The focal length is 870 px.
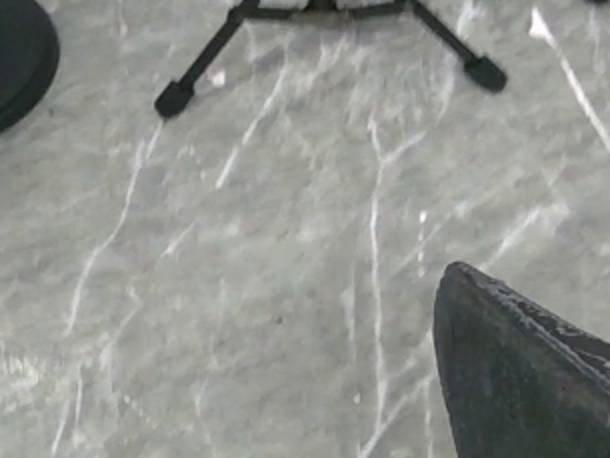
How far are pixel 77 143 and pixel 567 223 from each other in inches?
9.87

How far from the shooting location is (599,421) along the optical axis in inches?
3.56

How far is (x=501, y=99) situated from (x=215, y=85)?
5.96 inches

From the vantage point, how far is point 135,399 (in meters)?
0.387

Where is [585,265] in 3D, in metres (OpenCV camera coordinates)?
(0.127, 0.016, 0.414)

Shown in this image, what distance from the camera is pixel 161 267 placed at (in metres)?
0.417

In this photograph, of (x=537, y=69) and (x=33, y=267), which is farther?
(x=537, y=69)

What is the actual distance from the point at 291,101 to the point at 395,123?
0.056 meters

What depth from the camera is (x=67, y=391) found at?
15.32 inches

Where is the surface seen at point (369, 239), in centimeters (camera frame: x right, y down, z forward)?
(3.0, 0.4, 42.3)

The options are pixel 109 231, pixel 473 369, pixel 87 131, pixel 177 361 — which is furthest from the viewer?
pixel 87 131

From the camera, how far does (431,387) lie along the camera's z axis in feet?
1.273

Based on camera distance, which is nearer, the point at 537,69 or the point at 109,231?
the point at 109,231

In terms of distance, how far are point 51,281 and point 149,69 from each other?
0.135m

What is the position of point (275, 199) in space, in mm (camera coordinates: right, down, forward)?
(-16, -15, 434)

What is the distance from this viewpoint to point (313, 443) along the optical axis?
1.239ft

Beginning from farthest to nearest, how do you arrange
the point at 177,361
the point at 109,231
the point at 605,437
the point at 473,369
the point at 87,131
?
the point at 87,131 > the point at 109,231 > the point at 177,361 > the point at 473,369 > the point at 605,437

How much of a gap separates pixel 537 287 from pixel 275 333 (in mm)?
122

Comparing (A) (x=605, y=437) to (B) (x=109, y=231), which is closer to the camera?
(A) (x=605, y=437)

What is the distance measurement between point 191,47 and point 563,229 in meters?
0.220

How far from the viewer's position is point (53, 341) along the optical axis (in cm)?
40.0

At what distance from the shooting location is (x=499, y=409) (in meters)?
0.120

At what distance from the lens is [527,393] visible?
0.110m
